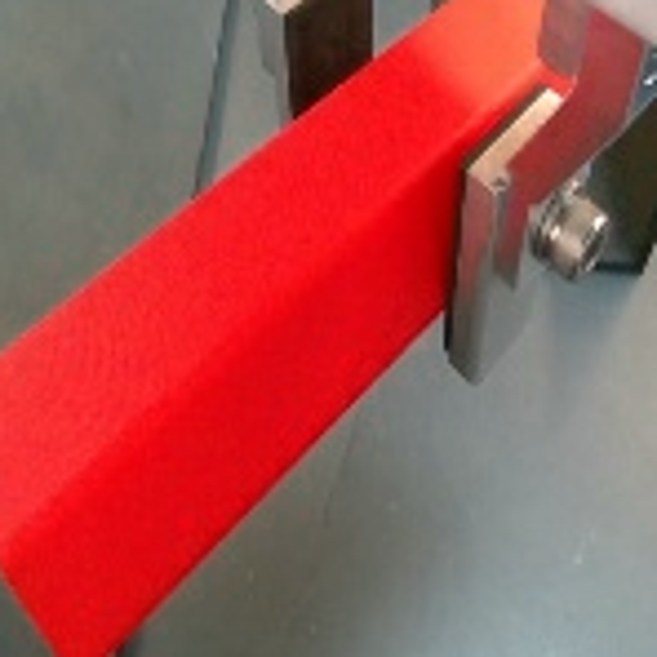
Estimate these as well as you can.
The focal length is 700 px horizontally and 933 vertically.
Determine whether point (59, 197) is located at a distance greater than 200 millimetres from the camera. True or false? true
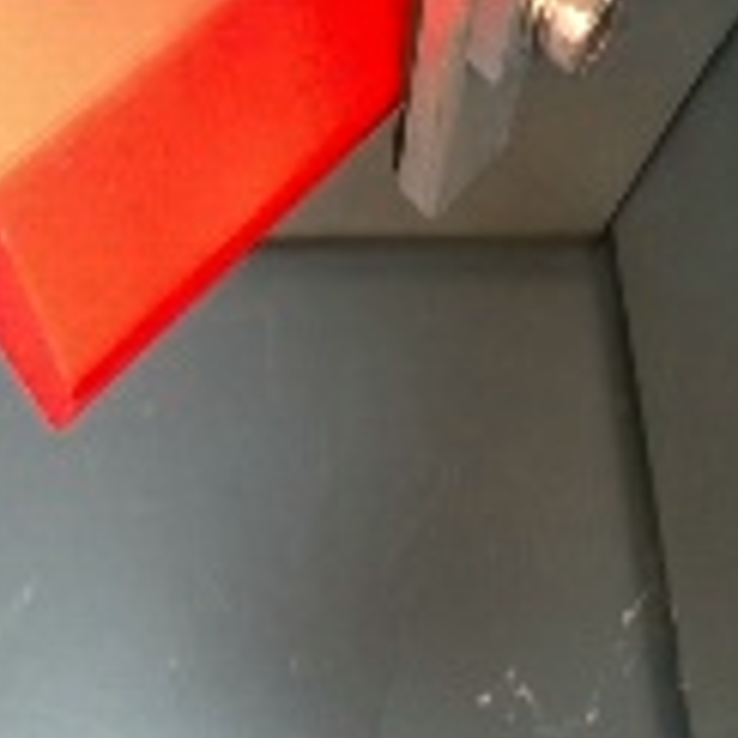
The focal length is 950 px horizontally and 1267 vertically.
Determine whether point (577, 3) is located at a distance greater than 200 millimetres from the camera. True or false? false
